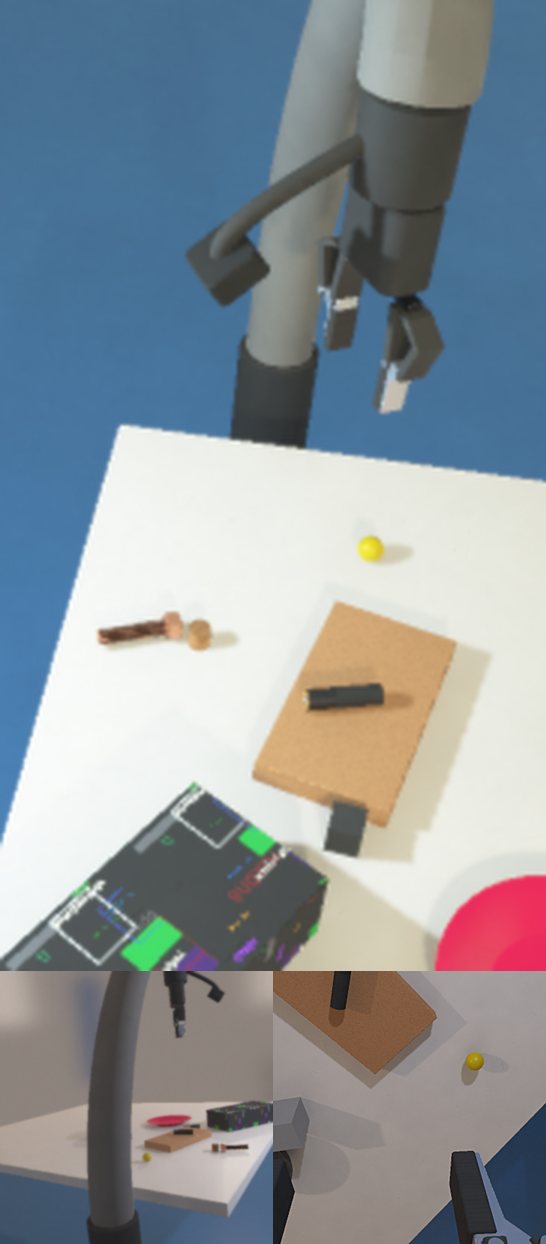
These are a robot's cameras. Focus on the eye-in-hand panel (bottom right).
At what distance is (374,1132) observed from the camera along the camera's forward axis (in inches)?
22.09

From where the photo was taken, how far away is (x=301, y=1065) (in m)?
0.480

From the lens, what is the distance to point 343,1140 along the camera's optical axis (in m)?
0.567

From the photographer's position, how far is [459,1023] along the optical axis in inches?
18.08

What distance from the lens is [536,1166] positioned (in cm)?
162.9

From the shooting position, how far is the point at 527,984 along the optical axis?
434mm

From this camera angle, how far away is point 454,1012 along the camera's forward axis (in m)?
0.450

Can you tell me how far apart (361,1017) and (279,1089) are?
17.7 cm

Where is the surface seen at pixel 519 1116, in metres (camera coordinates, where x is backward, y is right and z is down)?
(-0.563, 0.179, 0.016)

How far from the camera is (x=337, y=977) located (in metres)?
0.375

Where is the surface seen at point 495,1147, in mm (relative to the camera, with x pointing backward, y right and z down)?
(-600, 150, 70)

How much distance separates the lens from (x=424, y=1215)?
2.300ft

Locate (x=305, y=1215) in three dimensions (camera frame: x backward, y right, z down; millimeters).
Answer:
(-677, -208, 215)
